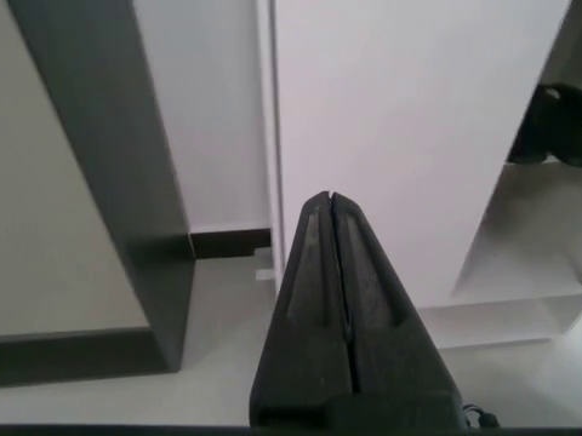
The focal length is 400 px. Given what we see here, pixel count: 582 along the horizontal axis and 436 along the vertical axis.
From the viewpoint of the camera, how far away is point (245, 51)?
50.4 centimetres

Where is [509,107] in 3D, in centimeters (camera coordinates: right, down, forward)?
(19.2, -9.7, 34.3)

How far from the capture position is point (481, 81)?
326mm

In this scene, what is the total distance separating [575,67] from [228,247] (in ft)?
1.960

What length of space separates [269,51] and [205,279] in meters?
0.480

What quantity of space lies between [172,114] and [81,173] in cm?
23.1

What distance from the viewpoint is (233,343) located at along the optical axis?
2.014 feet

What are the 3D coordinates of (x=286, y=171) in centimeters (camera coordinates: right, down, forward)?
(-0.4, -4.3, 36.8)

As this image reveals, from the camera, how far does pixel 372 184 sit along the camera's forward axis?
387 millimetres

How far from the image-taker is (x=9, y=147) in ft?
1.069

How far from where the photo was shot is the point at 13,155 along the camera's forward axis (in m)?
0.331

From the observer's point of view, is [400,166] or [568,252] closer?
[400,166]

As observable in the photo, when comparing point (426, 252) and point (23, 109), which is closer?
point (23, 109)

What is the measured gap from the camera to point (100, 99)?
37.0cm

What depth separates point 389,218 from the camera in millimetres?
418

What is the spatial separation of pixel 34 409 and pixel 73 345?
0.128 meters

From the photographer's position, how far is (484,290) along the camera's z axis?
1.803ft

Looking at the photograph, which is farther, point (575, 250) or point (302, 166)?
point (575, 250)

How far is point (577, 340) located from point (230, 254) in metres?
0.598

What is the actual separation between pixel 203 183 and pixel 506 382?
554mm

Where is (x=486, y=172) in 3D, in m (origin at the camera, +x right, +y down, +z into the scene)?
(0.194, -0.045, 0.389)
